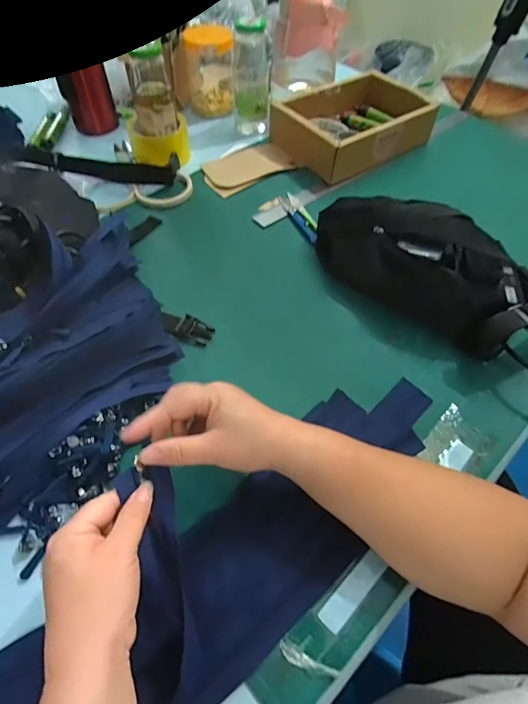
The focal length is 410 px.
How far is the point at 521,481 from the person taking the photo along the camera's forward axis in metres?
1.310

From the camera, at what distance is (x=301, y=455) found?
0.313 m

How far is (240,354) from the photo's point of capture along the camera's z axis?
0.485 metres

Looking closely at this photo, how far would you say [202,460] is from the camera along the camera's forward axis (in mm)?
309

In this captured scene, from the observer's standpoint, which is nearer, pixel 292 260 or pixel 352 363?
pixel 352 363

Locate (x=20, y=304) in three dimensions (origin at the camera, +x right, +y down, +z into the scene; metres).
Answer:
(-0.277, -0.054, 0.462)

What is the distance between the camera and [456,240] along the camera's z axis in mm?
476

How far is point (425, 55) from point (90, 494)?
80.50 inches

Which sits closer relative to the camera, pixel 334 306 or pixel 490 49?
pixel 334 306

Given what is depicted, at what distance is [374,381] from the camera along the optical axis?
45.6 cm

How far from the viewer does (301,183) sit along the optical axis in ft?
2.137

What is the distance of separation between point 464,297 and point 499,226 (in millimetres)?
645

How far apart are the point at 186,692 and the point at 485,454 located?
1.078ft

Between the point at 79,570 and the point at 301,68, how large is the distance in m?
0.865

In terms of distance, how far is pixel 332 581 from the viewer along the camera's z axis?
0.340m

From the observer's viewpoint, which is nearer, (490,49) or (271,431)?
(271,431)

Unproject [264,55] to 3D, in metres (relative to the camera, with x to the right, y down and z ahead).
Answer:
(0.001, -0.490, 0.672)

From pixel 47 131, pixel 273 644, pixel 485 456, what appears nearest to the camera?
pixel 273 644

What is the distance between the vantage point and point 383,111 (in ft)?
2.486

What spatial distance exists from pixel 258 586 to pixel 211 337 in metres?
0.267

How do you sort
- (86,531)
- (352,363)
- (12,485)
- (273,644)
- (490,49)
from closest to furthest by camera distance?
(86,531), (273,644), (12,485), (352,363), (490,49)

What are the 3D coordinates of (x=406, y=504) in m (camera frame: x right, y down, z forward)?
(0.108, 0.116, 0.307)

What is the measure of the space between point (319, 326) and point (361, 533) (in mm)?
246
